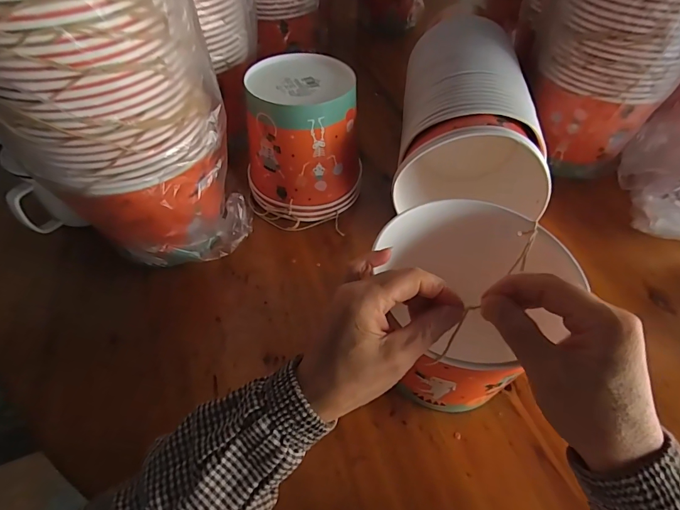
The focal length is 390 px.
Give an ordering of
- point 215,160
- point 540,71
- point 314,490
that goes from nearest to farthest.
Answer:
point 314,490 → point 215,160 → point 540,71

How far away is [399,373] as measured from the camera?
23.6 centimetres

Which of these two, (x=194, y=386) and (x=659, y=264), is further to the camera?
(x=659, y=264)

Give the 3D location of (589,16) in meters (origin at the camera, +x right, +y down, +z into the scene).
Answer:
(0.278, -0.266, 0.430)

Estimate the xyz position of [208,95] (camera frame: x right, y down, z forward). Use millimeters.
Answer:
(-127, -154, 373)

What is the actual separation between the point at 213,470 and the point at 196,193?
0.273 meters

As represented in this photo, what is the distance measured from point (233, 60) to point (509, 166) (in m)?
0.392

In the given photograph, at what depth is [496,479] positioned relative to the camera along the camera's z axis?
0.331 m

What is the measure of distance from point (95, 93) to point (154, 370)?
26.3cm

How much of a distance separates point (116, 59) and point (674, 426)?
1.892 feet

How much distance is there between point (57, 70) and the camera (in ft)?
0.893

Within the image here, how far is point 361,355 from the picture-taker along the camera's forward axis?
233 millimetres

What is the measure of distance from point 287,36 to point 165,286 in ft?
1.569

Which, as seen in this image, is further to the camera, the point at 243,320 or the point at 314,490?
the point at 243,320

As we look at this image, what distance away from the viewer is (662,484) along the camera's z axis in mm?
187

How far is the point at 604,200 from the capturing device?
530 mm

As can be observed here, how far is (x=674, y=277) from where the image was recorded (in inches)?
18.39

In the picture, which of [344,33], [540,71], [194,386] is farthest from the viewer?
[344,33]

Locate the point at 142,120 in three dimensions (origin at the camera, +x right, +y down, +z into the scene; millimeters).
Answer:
(-164, -112, 322)

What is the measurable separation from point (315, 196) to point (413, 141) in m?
0.139

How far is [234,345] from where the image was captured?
406mm

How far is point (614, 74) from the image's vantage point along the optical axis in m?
0.445
